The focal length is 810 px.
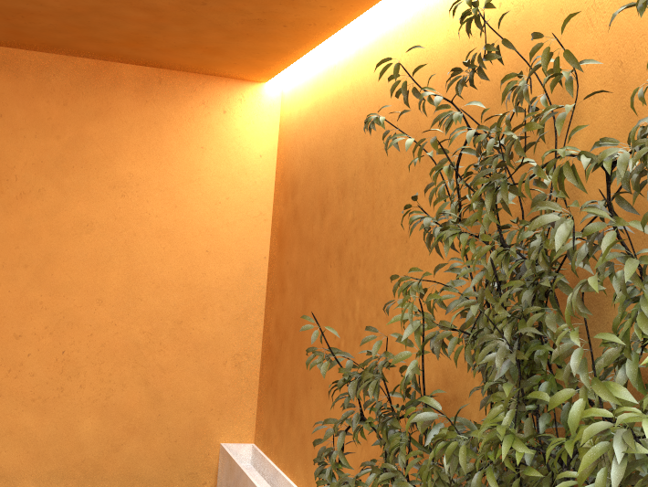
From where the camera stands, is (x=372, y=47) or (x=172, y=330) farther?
(x=172, y=330)

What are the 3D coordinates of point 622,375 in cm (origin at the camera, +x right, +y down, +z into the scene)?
(69, 31, 193)

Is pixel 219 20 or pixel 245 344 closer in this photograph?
pixel 219 20

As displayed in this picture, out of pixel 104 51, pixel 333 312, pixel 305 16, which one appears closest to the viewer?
pixel 305 16

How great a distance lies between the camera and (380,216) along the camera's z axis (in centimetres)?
398

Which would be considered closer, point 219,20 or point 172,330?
point 219,20

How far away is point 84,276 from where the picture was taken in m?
5.42

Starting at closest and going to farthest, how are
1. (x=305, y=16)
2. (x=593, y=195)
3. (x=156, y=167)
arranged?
(x=593, y=195) < (x=305, y=16) < (x=156, y=167)

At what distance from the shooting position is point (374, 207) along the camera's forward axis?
13.3 ft

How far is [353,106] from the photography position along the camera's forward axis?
4451mm

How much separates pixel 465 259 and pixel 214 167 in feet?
9.63

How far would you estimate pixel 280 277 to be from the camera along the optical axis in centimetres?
552

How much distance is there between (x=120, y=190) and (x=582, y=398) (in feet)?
14.0

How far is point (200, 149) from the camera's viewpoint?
5676mm

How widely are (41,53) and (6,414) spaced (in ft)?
7.95

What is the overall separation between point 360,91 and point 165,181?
1830mm

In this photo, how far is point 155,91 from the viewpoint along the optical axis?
557cm

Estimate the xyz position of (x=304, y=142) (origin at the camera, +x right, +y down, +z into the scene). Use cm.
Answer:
(-13, -65, 525)

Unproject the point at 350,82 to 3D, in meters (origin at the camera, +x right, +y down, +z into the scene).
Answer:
(0.14, -0.89, 4.54)

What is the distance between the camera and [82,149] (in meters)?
5.41

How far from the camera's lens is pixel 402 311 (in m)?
2.30

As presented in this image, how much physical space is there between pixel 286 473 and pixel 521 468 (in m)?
3.05

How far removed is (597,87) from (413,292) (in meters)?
0.88
